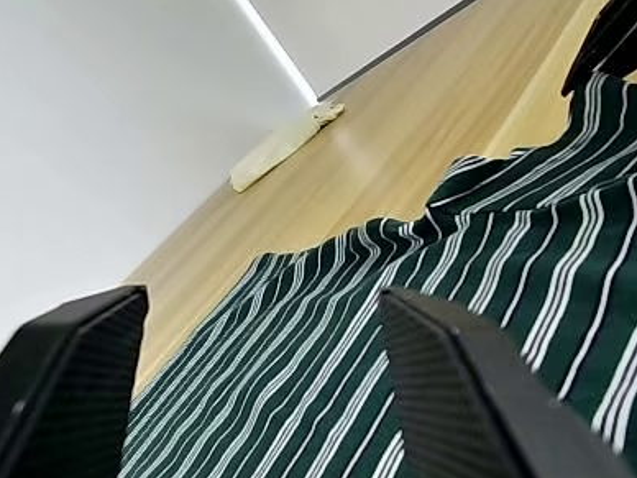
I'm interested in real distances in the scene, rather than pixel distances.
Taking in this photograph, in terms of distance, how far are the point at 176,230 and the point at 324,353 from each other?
65.0 centimetres

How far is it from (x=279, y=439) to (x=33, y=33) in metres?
0.80

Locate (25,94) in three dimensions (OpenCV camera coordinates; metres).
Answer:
(-0.462, -0.229, 0.735)

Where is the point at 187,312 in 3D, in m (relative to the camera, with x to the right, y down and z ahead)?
(-0.150, 0.086, 0.557)

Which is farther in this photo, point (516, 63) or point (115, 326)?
point (516, 63)

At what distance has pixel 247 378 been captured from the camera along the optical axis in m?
0.35

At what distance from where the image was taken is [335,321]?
1.077ft

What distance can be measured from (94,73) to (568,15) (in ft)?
2.29

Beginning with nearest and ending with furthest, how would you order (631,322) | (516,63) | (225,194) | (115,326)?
(115,326), (631,322), (516,63), (225,194)

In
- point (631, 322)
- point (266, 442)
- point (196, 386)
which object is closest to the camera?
point (631, 322)

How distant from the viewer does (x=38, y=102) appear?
2.450 feet

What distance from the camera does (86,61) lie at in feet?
2.67

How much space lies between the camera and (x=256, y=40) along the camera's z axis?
110.5cm

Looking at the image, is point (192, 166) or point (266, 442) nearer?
point (266, 442)

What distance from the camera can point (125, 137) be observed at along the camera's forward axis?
0.84 meters

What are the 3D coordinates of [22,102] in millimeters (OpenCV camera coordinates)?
(-464, -214, 729)

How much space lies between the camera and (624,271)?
0.22 meters

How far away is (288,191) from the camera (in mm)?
711

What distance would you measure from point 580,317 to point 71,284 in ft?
2.32

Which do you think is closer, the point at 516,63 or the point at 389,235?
the point at 389,235

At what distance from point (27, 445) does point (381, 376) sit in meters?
0.22

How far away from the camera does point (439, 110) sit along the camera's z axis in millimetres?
563

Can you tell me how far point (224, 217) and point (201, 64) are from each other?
371 millimetres
